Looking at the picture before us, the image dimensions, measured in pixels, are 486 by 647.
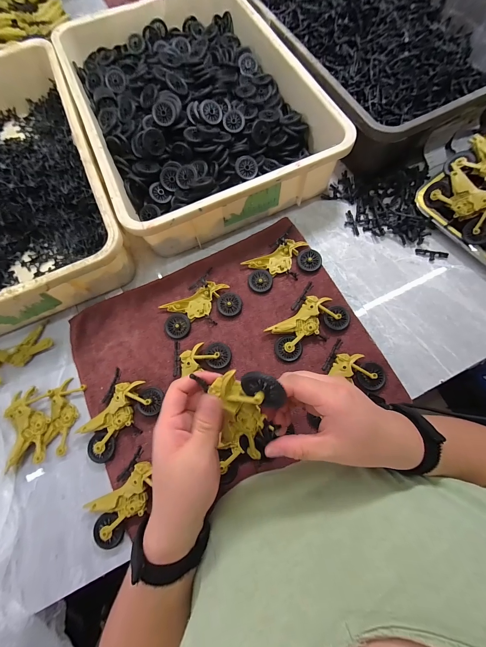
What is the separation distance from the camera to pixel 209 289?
0.405 meters

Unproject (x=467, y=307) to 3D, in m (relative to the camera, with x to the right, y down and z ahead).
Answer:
(0.338, -0.025, 0.396)

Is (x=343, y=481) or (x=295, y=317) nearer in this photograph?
(x=343, y=481)

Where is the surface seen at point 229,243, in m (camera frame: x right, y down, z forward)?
(-0.022, -0.135, 0.441)

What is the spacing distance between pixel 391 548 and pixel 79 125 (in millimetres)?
636

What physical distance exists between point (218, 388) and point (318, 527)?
0.466 ft

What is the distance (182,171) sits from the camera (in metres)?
0.430

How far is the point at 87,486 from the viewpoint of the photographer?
0.347 metres

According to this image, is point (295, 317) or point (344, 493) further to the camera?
point (295, 317)

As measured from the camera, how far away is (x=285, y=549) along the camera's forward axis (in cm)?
21.2

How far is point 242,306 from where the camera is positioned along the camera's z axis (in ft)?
1.321

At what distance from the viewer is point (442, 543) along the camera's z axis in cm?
18.8

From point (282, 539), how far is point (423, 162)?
60.1 cm

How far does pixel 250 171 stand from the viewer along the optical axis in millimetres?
433

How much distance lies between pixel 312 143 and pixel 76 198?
413 mm

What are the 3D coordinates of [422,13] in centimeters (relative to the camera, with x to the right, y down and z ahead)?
(35.6, -61.5, 52.1)

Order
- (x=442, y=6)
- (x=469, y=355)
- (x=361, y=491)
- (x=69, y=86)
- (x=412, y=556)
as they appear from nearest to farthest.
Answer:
(x=412, y=556) < (x=361, y=491) < (x=469, y=355) < (x=69, y=86) < (x=442, y=6)

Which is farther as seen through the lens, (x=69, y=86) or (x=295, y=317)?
(x=69, y=86)

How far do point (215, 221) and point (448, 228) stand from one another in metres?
0.361

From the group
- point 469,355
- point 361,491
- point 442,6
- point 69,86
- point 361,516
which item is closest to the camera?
point 361,516

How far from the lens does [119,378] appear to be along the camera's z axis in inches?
14.43

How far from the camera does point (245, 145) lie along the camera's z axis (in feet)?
1.478

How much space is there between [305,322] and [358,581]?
10.41 inches
